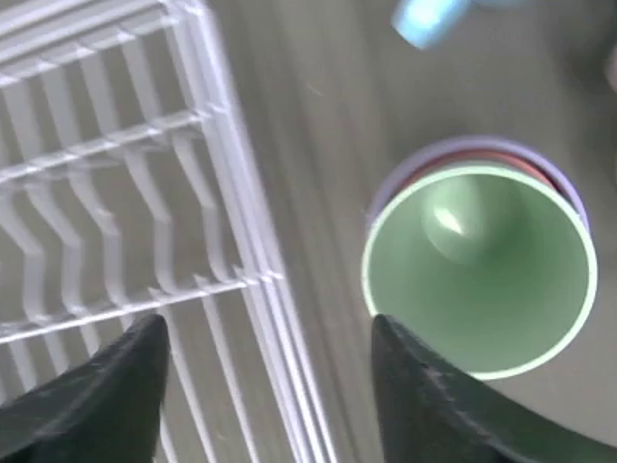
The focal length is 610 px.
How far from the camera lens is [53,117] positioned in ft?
1.33

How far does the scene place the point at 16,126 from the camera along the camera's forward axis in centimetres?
41.3

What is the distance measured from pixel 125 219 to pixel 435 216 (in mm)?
206

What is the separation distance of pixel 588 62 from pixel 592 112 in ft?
0.09

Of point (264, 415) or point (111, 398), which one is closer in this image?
point (111, 398)

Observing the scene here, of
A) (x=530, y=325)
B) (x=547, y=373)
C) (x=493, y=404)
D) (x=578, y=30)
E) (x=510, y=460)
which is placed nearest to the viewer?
(x=510, y=460)

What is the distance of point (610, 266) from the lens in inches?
14.22

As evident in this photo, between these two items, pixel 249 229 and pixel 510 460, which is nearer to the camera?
pixel 510 460

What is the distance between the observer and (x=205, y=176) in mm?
394

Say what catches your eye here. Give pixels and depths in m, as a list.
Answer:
- rack (53, 224): 0.422 m
- green cup (479, 271): 0.345 m

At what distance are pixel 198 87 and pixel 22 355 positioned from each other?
23.9 cm

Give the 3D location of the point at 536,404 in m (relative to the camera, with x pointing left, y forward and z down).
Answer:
(-0.142, 0.381, 0.108)

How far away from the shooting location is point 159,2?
1.250 feet

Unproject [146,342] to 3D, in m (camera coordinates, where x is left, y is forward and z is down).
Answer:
(0.033, 0.122, 0.023)

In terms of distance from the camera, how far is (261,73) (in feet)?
1.25

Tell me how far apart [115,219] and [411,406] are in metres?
0.34

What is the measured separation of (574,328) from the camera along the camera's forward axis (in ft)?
0.71

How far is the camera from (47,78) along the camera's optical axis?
1.325ft
